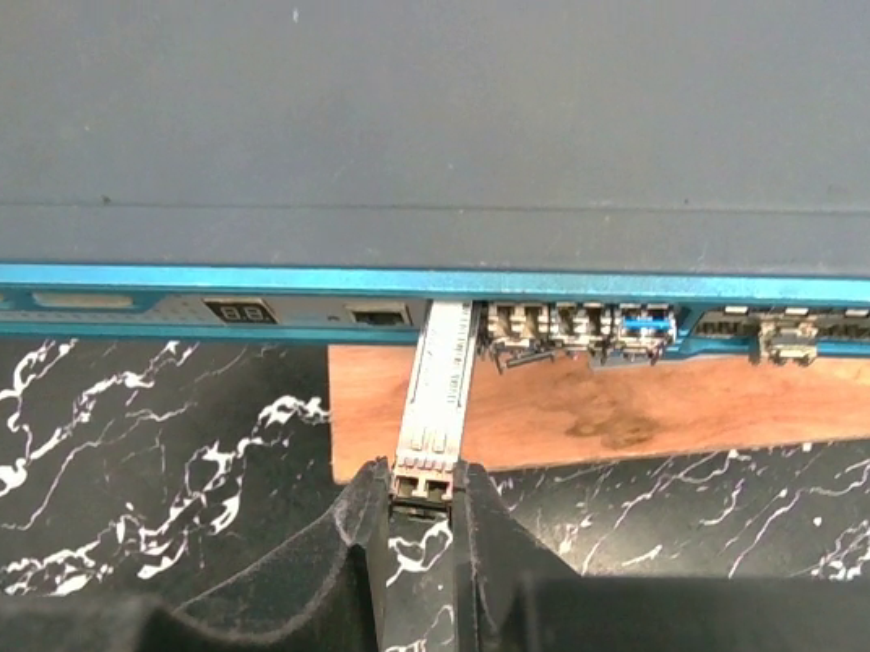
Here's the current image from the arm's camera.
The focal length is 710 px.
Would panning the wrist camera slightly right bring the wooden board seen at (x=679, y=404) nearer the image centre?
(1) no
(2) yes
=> (2) yes
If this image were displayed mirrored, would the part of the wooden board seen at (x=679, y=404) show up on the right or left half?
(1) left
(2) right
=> (1) left
